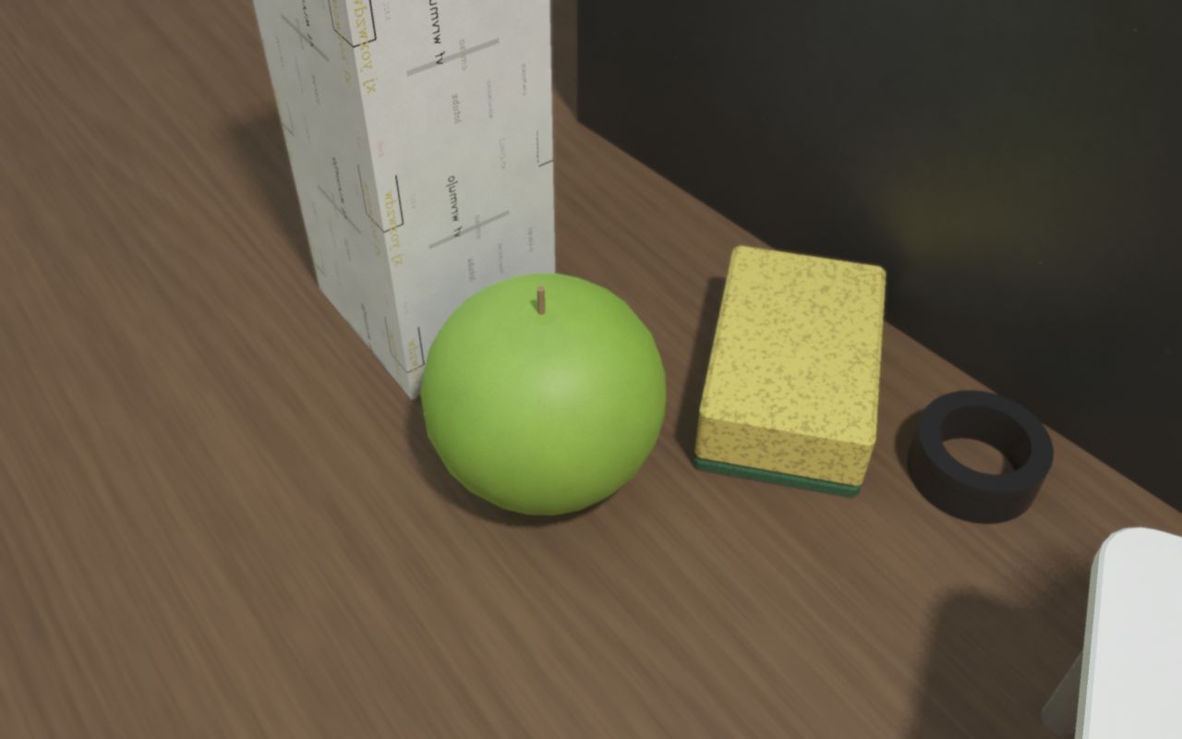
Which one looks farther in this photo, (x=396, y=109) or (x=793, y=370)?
(x=793, y=370)

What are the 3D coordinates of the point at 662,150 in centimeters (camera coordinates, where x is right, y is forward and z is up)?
(3.4, 51.9, 10.3)

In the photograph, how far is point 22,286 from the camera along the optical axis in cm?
47.2

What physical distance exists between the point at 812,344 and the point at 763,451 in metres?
0.05

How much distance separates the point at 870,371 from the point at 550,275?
12.2 centimetres

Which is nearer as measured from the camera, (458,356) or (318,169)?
(458,356)

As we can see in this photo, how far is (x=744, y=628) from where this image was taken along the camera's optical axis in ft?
1.19

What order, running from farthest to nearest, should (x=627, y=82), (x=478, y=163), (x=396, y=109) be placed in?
(x=627, y=82) > (x=478, y=163) > (x=396, y=109)

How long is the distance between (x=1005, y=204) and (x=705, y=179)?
153 mm

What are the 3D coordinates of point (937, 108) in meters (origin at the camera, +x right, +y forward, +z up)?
(0.123, 0.389, 0.092)

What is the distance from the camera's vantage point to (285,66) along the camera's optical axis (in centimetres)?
37.7

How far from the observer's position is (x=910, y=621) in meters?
0.36

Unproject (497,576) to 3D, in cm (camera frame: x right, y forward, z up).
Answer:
(-3.2, 37.5, -7.1)

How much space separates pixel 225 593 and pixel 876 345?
0.808 ft

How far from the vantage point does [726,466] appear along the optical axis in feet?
1.32

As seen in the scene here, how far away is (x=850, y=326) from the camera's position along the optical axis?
41.3 centimetres

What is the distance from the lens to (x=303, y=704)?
1.125 feet

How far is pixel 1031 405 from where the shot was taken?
42.4cm

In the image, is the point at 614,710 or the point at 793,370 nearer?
the point at 614,710

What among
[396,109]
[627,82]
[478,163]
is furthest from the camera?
[627,82]

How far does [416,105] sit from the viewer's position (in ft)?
1.13

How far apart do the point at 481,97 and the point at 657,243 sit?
0.16 meters

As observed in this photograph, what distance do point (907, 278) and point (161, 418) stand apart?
29.7cm
